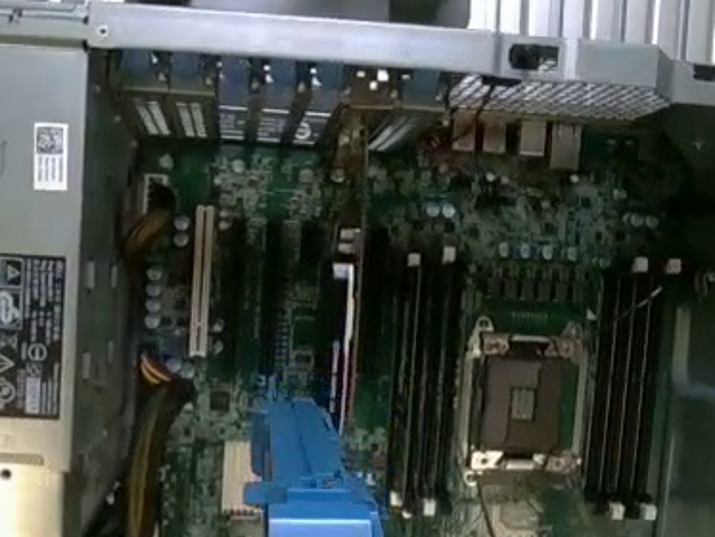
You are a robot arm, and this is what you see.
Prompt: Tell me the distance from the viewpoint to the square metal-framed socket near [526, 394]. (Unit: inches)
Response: 18.5 in

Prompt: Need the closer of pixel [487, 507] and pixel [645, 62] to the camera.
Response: pixel [645, 62]

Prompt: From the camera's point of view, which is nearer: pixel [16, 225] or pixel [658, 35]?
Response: pixel [16, 225]

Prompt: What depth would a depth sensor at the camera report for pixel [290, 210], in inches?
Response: 17.7 in

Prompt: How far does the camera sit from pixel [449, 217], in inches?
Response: 18.0 in

